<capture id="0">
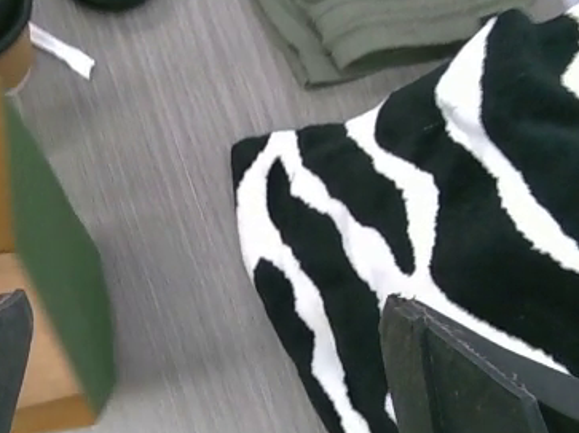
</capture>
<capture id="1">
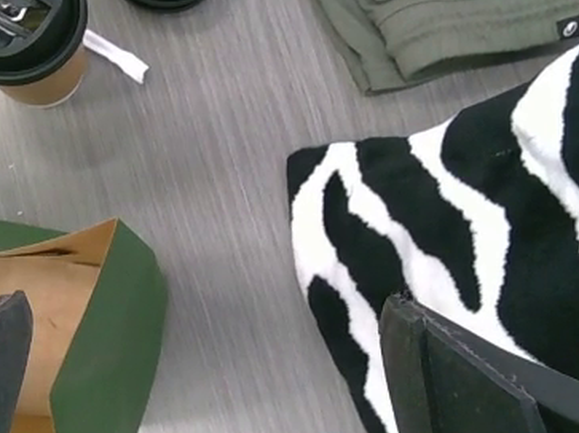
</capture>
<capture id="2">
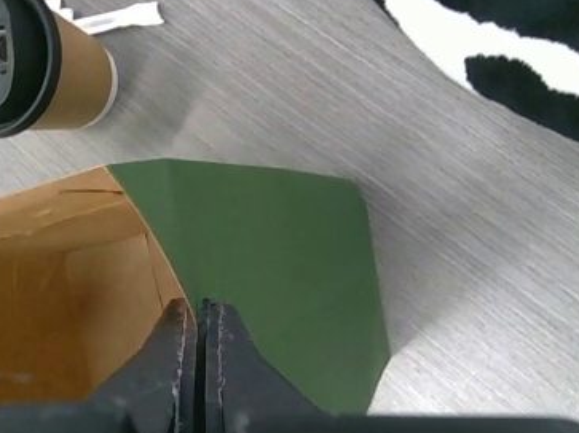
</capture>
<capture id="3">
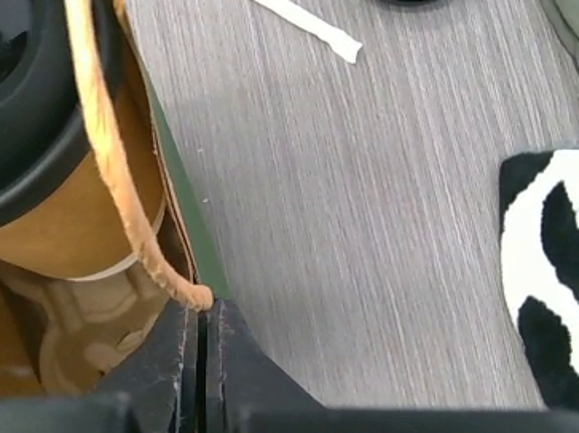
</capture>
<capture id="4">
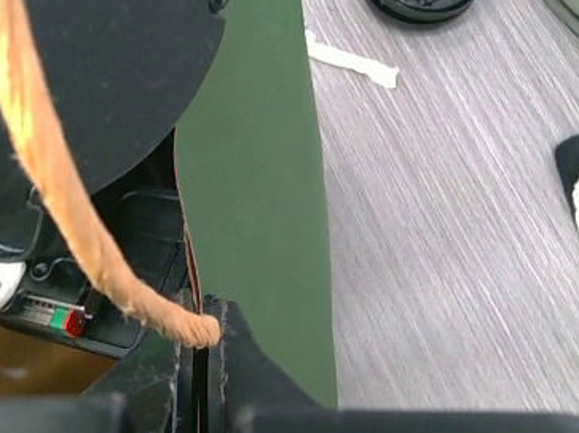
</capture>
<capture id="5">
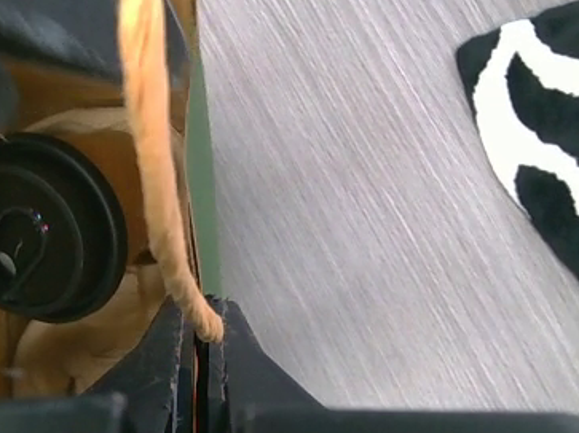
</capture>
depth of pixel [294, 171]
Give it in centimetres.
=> about 41.3 centimeters
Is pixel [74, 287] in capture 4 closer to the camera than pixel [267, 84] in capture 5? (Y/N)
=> Y
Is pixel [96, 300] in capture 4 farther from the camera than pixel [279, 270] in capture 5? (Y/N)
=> N
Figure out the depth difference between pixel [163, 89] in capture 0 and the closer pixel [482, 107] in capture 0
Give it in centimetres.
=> about 11.6 centimeters
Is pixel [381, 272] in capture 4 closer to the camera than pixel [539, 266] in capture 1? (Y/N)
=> N
